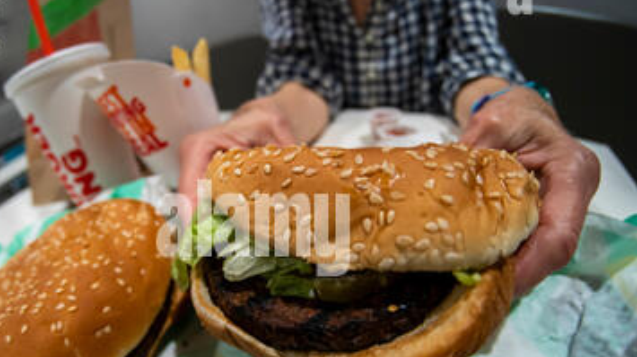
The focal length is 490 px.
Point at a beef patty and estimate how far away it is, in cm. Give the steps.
Position in the image: (325, 314)
Edges: (223, 311), (451, 291)
Size in the image = √((451 - 223)² + (311 - 291)²) = 229 px
Physical size ≈ 9.2 cm
Distance = focal length · physical size / size in the image = 490 · 9.2 / 229 = 19.7 cm
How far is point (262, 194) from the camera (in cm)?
20.0
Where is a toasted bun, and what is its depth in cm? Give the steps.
Position in the image: (383, 201)
Edges: (214, 191), (537, 212)
Size in the image = √((537 - 214)² + (212 - 191)²) = 324 px
Physical size ≈ 12.2 cm
Distance = focal length · physical size / size in the image = 490 · 12.2 / 324 = 18.5 cm
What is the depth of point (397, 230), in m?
0.18
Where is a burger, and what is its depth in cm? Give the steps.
Position in the image: (357, 262)
Edges: (174, 273), (519, 244)
Size in the image = √((519 - 174)² + (273 - 244)²) = 346 px
Physical size ≈ 13.6 cm
Distance = focal length · physical size / size in the image = 490 · 13.6 / 346 = 19.3 cm
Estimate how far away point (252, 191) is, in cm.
20.3
